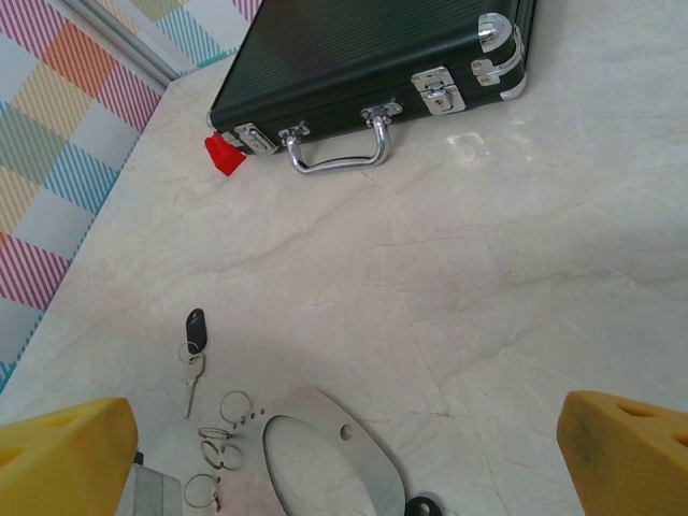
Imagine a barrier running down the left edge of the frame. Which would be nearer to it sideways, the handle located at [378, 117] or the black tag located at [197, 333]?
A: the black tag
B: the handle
A

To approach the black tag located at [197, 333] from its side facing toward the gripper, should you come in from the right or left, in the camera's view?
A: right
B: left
A

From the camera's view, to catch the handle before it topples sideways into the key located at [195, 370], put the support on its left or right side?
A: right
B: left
B

